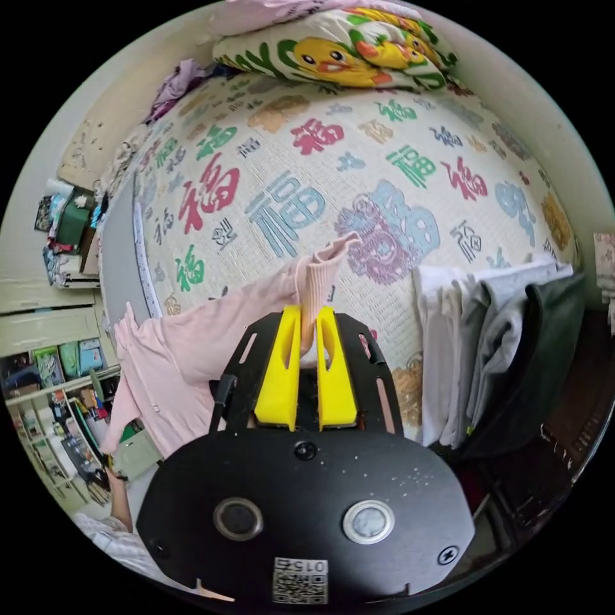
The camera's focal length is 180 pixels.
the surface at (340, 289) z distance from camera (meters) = 0.293
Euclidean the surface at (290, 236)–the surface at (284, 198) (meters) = 0.083
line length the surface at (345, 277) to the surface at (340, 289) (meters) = 0.021
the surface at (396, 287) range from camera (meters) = 0.268
